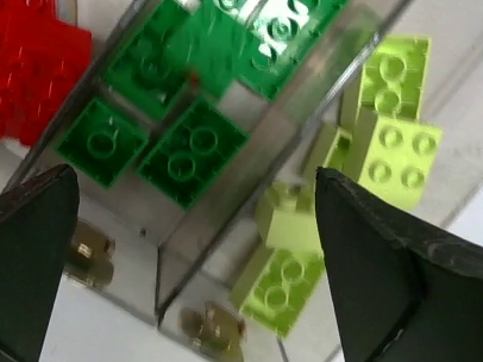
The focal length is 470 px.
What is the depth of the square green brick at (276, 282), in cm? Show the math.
True size: about 3.6 cm
Edge pixels: (246, 264), (306, 300)
Size in pixels = sqrt((306 - 246)^2 + (300 - 264)^2) = 70 px
Depth = focal length * true size / size in pixels = 470 * 3.6 / 70 = 24.2 cm
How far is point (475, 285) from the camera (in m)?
0.058
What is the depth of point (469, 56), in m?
0.243
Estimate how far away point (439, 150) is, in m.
0.228
